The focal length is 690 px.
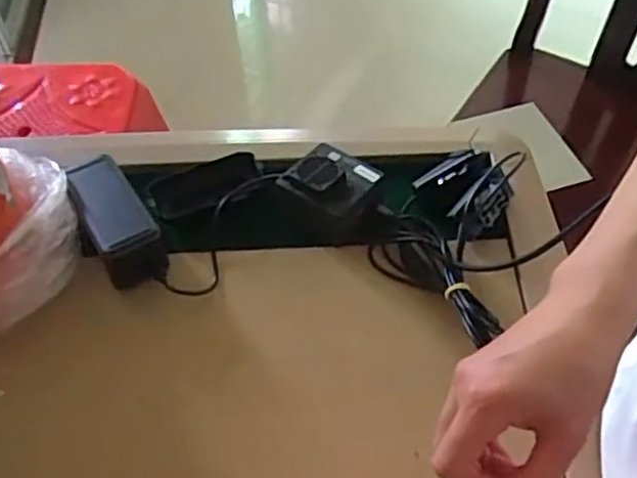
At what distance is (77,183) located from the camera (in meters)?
0.633

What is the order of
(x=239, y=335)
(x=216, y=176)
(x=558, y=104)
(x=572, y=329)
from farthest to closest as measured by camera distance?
(x=558, y=104), (x=216, y=176), (x=239, y=335), (x=572, y=329)

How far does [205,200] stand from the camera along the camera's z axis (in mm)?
663

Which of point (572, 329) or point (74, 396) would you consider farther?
point (74, 396)

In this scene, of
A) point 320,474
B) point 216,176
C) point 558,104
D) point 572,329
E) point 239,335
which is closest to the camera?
point 572,329

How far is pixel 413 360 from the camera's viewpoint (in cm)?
57.3

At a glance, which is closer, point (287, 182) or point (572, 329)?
point (572, 329)

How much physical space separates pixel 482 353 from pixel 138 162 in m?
0.459

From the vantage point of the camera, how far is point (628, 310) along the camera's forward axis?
349mm

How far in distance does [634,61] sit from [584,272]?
96.8 centimetres

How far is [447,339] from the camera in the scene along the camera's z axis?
579 mm

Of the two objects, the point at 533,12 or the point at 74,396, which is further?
the point at 533,12

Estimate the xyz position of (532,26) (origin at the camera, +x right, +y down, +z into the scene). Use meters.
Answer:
(0.397, -0.395, 1.286)

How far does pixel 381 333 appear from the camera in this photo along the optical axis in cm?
58.8

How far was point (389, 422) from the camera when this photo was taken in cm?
54.9

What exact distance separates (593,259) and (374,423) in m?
0.251

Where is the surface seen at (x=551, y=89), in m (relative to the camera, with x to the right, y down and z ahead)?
(0.423, -0.271, 1.252)

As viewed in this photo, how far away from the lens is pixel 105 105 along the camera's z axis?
1012 millimetres

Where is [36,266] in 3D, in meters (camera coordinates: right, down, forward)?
(-0.237, 0.023, 0.576)

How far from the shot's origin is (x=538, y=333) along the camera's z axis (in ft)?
1.171

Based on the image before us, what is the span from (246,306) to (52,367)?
0.553ft

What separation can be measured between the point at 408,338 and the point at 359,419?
8.2cm

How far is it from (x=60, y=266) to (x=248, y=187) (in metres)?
0.183
